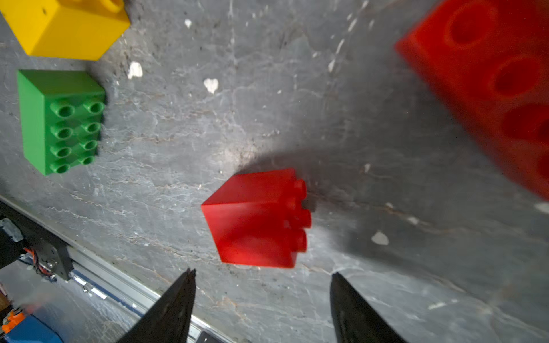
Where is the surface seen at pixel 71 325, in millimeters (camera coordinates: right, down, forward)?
(-388, 288, 385)

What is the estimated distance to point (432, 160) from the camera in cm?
7.8

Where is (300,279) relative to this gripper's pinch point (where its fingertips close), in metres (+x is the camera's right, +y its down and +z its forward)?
(0.023, 0.015, 0.032)

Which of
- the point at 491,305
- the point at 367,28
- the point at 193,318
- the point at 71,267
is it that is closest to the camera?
the point at 367,28

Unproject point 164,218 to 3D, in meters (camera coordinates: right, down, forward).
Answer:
(-0.079, 0.034, 0.153)

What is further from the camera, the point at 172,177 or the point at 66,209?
the point at 66,209

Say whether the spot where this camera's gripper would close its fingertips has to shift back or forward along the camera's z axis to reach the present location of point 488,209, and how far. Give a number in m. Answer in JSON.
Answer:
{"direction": "back", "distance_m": 0.018}

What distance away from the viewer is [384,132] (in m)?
0.08

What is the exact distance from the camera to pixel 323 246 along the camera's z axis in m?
0.11

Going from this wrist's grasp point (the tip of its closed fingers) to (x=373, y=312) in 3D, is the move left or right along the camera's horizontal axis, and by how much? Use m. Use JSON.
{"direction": "right", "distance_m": 0.038}

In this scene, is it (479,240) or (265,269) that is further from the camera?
(265,269)

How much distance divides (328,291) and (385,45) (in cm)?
12.6

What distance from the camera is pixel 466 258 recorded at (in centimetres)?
8.7

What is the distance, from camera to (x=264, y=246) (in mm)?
85

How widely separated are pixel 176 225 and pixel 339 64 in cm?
14.7

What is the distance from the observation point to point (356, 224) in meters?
0.10

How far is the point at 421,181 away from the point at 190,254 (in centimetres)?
16.2

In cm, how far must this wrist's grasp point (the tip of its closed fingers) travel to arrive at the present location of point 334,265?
4.5

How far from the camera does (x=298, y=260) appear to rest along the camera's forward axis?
12.2 cm

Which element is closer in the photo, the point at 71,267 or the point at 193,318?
the point at 193,318

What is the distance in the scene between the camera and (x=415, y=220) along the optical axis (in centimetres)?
8.9

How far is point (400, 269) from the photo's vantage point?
10.0 centimetres

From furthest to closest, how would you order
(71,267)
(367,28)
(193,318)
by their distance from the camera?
1. (71,267)
2. (193,318)
3. (367,28)

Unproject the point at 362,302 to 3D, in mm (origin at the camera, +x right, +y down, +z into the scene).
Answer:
(37, 46, 72)

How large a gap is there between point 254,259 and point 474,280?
0.337ft

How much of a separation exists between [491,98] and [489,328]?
113mm

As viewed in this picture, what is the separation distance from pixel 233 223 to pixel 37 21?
0.12 meters
